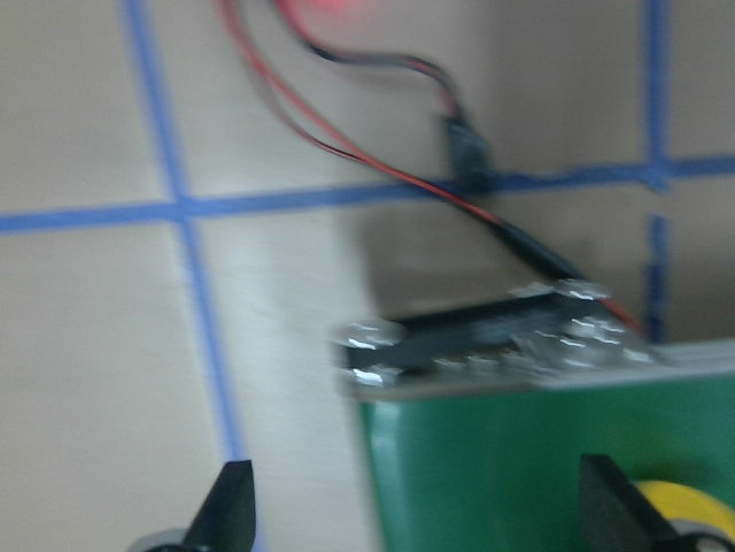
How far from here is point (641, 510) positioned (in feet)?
0.374

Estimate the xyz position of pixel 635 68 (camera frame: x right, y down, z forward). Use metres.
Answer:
(0.125, -0.099, 0.251)

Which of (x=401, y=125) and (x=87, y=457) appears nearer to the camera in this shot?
(x=401, y=125)

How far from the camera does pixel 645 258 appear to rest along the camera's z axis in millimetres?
274

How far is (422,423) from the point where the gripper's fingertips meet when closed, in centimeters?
6.7

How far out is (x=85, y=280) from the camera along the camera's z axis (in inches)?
11.46

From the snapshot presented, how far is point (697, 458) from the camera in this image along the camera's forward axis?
0.224 m

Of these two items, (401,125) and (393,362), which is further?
(401,125)

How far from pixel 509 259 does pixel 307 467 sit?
16.9cm

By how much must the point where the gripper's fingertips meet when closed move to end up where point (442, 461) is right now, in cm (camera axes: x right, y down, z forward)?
(1.9, 2.2, 7.0)

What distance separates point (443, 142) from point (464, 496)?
0.165 meters

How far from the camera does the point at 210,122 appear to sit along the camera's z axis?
10.45 inches

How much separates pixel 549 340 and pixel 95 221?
0.236m

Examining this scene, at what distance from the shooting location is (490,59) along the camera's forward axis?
0.827 ft

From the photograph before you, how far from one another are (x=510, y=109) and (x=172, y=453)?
0.887 ft

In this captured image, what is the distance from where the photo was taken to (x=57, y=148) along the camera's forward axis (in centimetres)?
27.2

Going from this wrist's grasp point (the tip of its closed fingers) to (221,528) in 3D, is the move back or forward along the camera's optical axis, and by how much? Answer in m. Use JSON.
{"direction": "back", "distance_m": 0.044}

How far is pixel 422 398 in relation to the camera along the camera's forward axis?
224 millimetres

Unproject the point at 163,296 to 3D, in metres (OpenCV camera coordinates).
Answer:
(-0.113, 0.010, 0.292)

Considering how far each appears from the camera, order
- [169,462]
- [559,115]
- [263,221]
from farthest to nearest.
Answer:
[169,462] > [263,221] > [559,115]

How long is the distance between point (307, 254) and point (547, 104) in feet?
0.462

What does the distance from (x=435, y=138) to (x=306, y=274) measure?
0.318ft

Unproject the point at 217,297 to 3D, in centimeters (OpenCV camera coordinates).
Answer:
(-8.3, 1.0, 29.0)

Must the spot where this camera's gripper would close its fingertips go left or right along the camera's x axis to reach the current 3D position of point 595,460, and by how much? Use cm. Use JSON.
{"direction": "right", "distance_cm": 4.6}

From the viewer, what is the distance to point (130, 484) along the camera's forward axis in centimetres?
32.6

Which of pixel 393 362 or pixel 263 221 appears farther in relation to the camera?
pixel 263 221

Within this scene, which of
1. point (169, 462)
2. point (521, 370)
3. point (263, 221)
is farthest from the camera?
point (169, 462)
